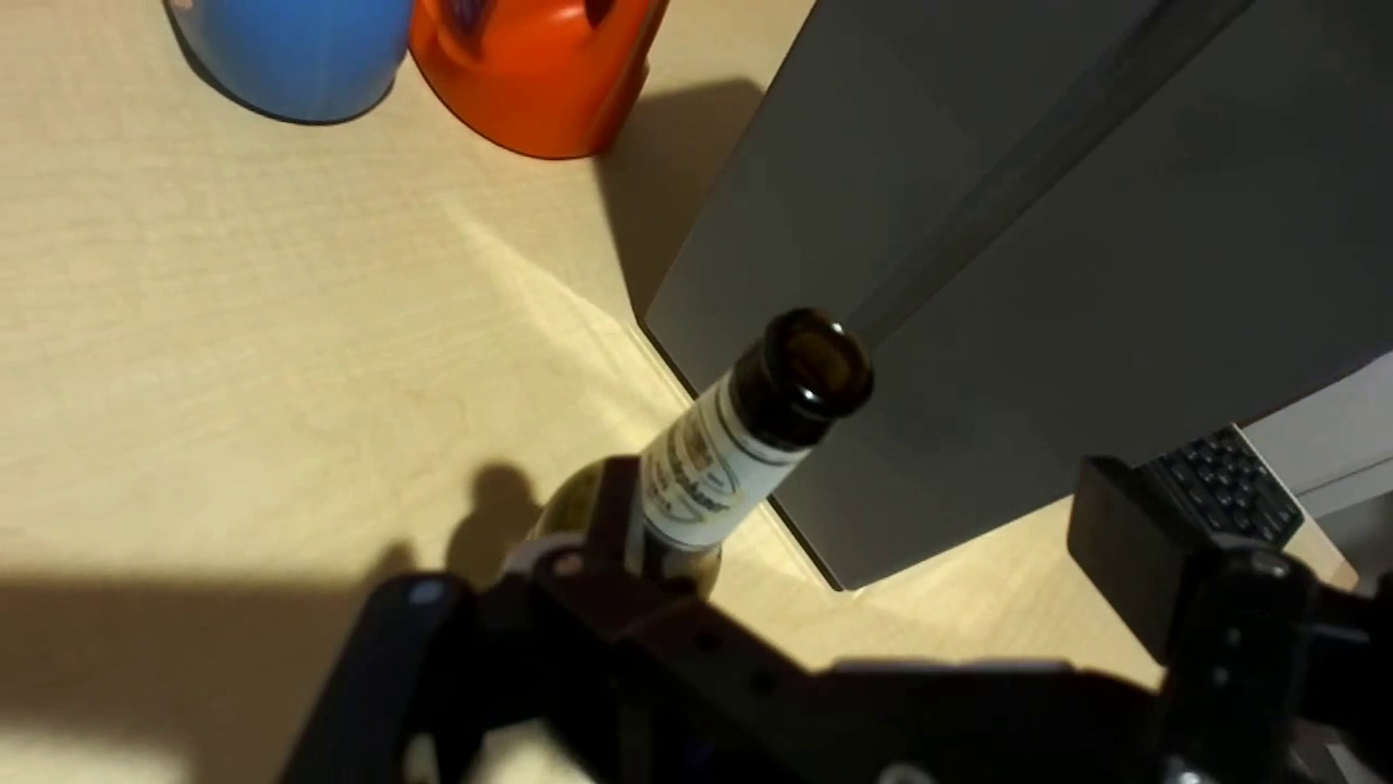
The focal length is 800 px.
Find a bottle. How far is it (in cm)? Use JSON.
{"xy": [796, 384], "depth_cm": 16.0}
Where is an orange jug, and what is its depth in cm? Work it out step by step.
Pixel: (534, 63)
Endpoints: (426, 79), (643, 79)
Size in pixels = 643 - 426 = 217 px
Actual size ≈ 12.9 cm
Distance = focal length × actual size / size in pixels = 800 × 12.9 / 217 = 47.6 cm
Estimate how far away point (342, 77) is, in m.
0.399
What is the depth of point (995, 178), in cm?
27.0
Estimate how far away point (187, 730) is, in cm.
27.8
